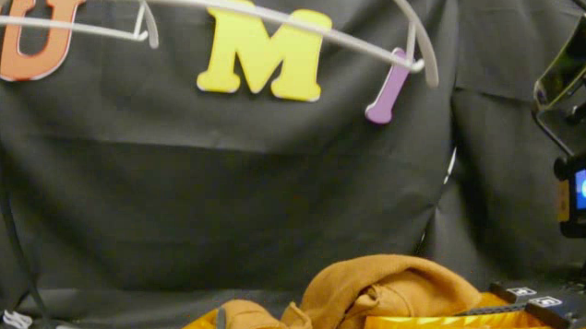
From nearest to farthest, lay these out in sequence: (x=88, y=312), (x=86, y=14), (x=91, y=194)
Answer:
1. (x=86, y=14)
2. (x=91, y=194)
3. (x=88, y=312)

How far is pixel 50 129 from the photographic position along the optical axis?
0.549 metres

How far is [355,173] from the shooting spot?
0.887 m

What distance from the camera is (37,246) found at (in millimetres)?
613

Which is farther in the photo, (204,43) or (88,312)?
(88,312)

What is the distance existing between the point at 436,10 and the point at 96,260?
1.429m

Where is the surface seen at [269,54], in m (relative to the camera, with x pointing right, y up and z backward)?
(-0.049, 0.315, -0.698)

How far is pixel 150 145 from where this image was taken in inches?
25.92

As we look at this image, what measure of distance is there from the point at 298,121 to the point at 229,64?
241mm

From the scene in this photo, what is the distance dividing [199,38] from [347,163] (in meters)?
0.563

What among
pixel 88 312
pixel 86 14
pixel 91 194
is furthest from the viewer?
pixel 88 312

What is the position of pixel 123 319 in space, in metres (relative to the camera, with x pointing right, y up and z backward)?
(-0.588, -0.640, -0.794)

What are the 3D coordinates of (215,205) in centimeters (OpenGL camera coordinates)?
(-20.8, -12.8, -76.9)

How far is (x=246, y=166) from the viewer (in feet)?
2.489

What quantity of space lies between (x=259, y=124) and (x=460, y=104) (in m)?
0.661

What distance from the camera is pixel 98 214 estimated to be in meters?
0.657

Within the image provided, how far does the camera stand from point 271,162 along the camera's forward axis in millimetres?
782

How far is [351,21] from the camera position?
74.7 centimetres

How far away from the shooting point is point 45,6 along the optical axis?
1.461ft

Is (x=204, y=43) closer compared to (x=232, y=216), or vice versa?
(x=204, y=43)

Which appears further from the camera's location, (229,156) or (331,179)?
(331,179)

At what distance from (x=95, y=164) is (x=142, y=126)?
170 mm

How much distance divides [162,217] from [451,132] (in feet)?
3.183
